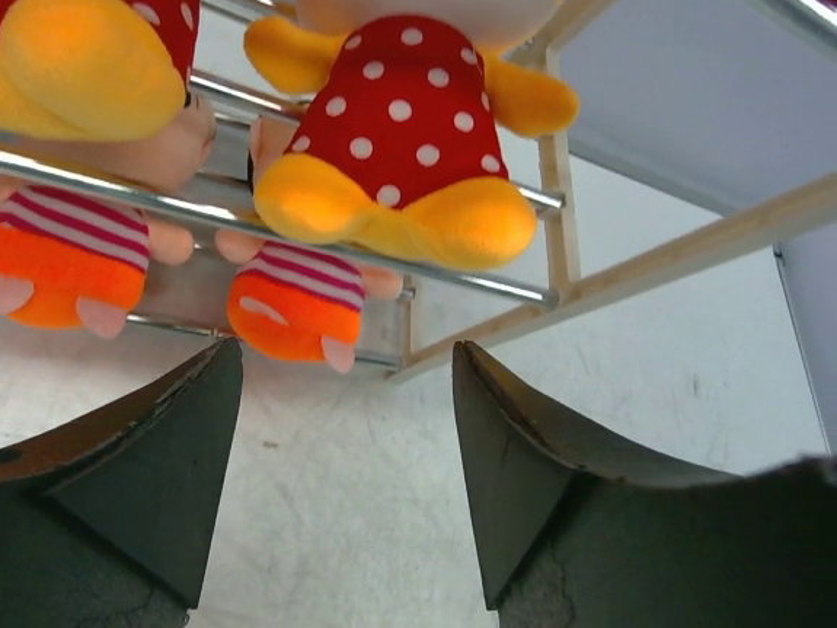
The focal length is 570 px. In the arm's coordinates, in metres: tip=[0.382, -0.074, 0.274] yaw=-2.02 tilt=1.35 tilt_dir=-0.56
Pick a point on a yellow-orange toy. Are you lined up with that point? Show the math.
Yellow-orange toy: pixel (392, 168)
Where the gripper would land if lowered straight down: (172, 462)
Error right in the image ≈ 0.023 m
Error up in the image ≈ 0.077 m
Image right, in the arm's axes = (cos(yaw), sin(yaw)) = (cos(-2.02), sin(-2.02)) = (-0.434, -0.901)
Image up, in the arm's axes = (-sin(yaw), cos(yaw)) = (0.901, -0.434)
Move = error right * image right + error up * image up = 0.023 * (-0.434, -0.901) + 0.077 * (0.901, -0.434) = (0.059, -0.054) m
Goal = tip + move = (0.382, -0.074) + (0.059, -0.054) = (0.441, -0.128) m
Length of the move = sqrt(0.059^2 + (-0.054)^2) = 0.080 m
Lined up (within 0.02 m)? 0.080 >= 0.02, so no
